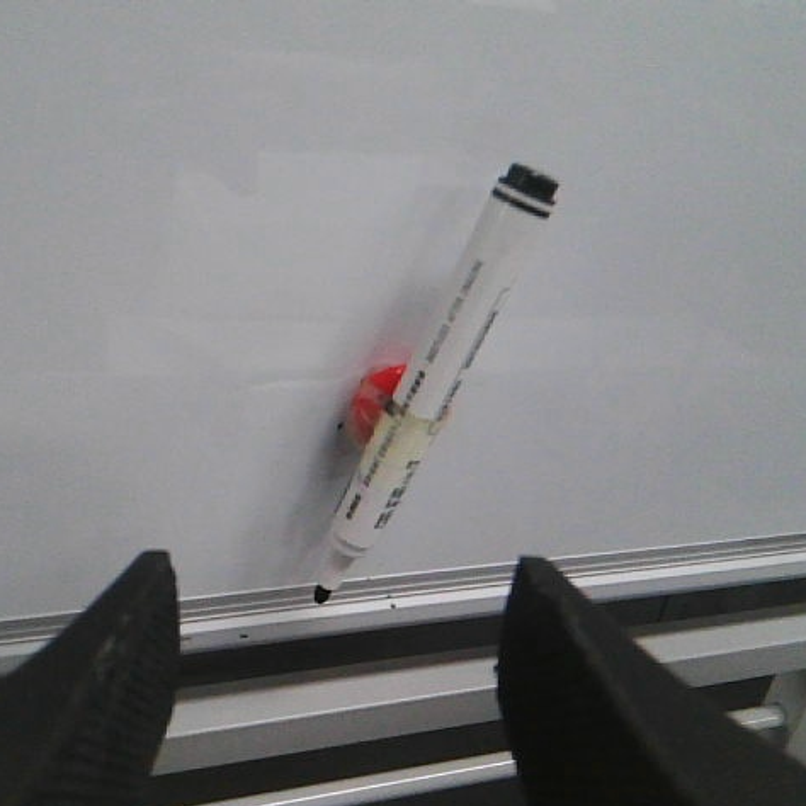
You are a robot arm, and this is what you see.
Input: How distant is the marker seen at (519, 204) from the gripper fingertips?
Output: 0.116m in a straight line.
Input: If I wanted my jaws lined up with the whiteboard seen at (121, 242), how far would I slide sideways?
Output: Roughly 0.053m to the left.
Input: Give the along-axis distance from the fingertip plane to the whiteboard seen at (121, 242).
Output: 0.105m forward.
